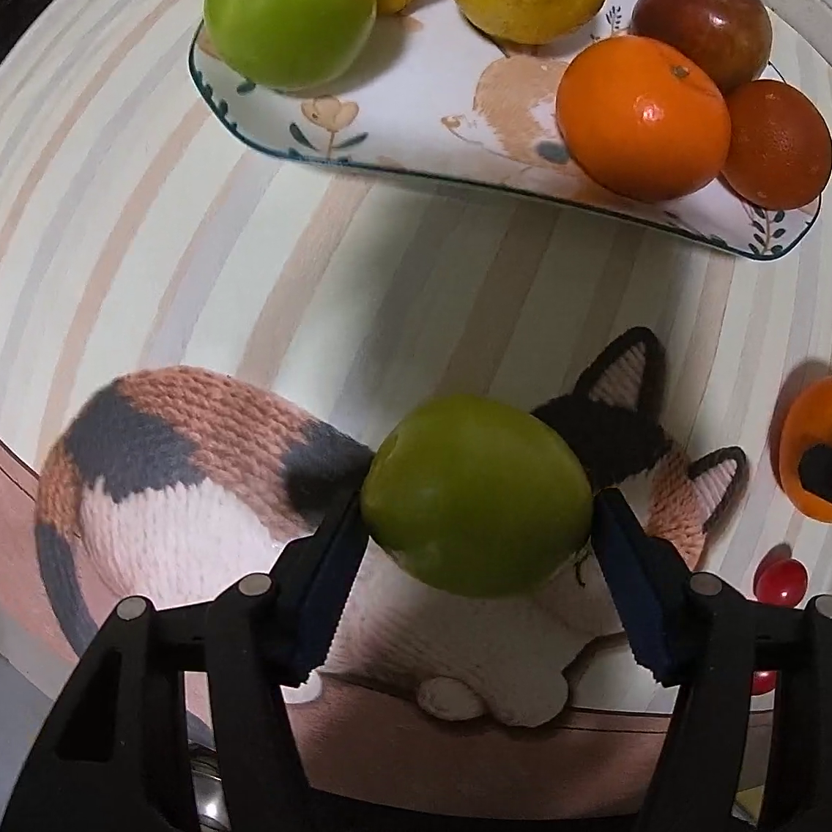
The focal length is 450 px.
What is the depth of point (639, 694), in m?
0.15
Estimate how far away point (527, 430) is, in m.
0.10
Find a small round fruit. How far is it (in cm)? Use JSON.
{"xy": [642, 119], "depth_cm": 11.0}
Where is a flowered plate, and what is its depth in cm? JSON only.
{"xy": [439, 102], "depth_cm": 14.2}
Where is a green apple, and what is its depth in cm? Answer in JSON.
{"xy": [475, 496], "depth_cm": 9.1}
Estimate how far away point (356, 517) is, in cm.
10.2
